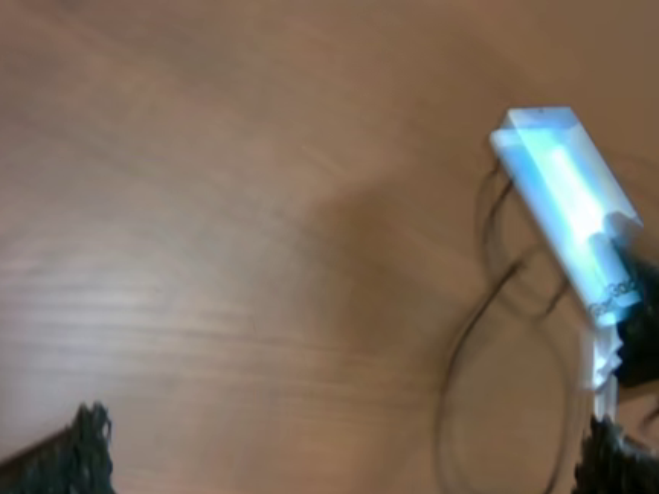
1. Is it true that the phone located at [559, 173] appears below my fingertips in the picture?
No.
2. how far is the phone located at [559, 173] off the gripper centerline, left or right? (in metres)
0.147 m right.
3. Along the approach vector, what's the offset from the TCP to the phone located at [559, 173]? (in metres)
About 0.276 m.
